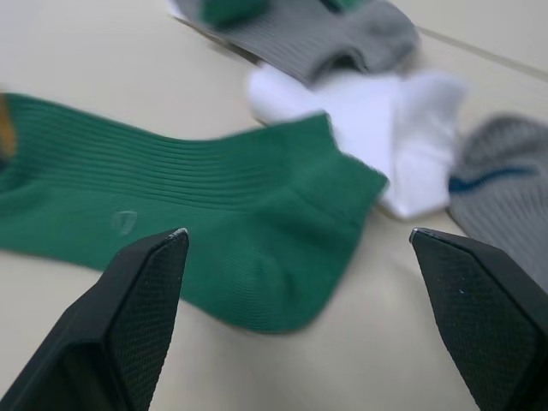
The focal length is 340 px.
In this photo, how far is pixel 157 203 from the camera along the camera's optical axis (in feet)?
0.506

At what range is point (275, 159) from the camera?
0.157 meters

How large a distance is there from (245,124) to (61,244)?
103mm

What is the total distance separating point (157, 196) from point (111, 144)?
0.041m

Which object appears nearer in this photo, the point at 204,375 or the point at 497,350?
the point at 497,350

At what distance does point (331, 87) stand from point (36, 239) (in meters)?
0.153

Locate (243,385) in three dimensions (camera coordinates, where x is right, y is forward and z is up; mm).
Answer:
(-10, 108, -59)

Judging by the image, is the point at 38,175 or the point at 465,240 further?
the point at 38,175

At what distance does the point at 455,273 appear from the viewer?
7.9cm

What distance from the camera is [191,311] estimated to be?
123mm

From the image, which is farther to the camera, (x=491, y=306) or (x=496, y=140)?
(x=496, y=140)

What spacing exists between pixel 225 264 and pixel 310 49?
12.6cm

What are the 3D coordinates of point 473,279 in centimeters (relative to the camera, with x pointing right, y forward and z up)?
(4.3, 7.2, -1.6)

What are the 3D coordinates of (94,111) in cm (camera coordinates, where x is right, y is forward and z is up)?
(-10.2, 18.9, 5.3)

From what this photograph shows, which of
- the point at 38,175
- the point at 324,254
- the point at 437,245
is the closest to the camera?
the point at 437,245

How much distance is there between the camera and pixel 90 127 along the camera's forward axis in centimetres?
17.7

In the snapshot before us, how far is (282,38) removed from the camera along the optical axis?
19.7cm

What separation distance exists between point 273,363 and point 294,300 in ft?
0.077

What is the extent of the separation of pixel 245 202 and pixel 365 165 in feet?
0.175

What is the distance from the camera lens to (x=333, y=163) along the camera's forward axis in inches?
5.25

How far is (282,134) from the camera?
6.30 inches

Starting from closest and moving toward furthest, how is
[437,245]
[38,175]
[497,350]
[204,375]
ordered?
1. [497,350]
2. [437,245]
3. [204,375]
4. [38,175]

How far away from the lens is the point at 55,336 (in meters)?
0.055
